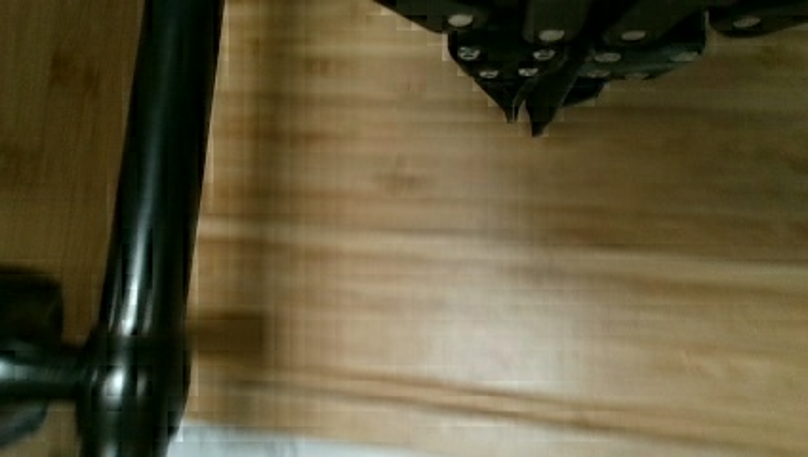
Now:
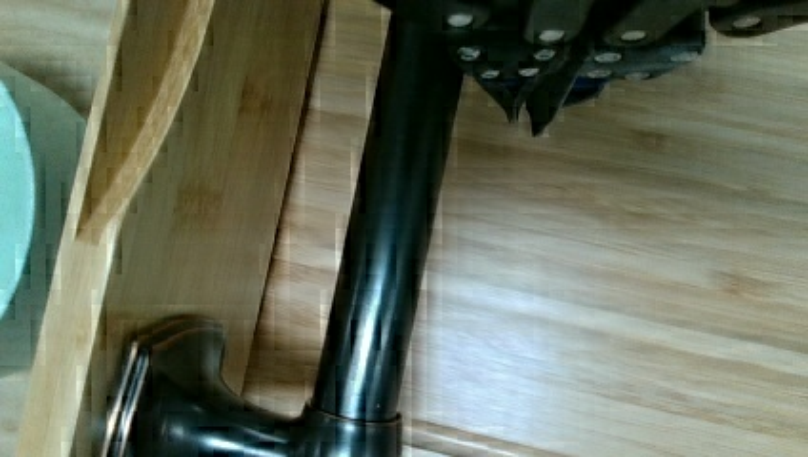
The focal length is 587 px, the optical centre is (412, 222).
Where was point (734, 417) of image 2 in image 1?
[415, 307]
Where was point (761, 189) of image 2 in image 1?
[419, 98]
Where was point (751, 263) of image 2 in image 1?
[416, 165]
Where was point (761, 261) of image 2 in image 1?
[425, 162]
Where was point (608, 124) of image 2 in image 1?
[287, 62]
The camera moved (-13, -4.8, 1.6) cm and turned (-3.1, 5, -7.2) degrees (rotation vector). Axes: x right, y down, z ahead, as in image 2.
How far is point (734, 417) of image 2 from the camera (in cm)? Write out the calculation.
In image 1: (415, 307)
Lens distortion: small
Corrected for the turn = (415, 307) rotated by (3.1, -5, 7.2) degrees = (355, 272)
Parallax in x = 355 - 734 = -379 px
Pixels from centre = 355 - 412 = -57 px
Depth = (focal length · move right - pixels from centre · move ahead) / parallax = (587 · (-13) - (-57) · 1.6) / (-379) = (-7631 - (-91.2)) / (-379) = -7539.8 / (-379) = 19.9 cm
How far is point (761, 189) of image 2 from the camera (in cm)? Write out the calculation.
In image 1: (419, 98)
Lens distortion: small
Corrected for the turn = (419, 98) rotated by (3.1, -5, 7.2) degrees = (385, 63)
Parallax in x = 385 - 761 = -376 px
Pixels from centre = 385 - 412 = -27 px
Depth = (focal length · move right - pixels from centre · move ahead) / parallax = (587 · (-13) - (-27) · 1.6) / (-376) = (-7631 - (-43.2)) / (-376) = -7587.8 / (-376) = 20.2 cm
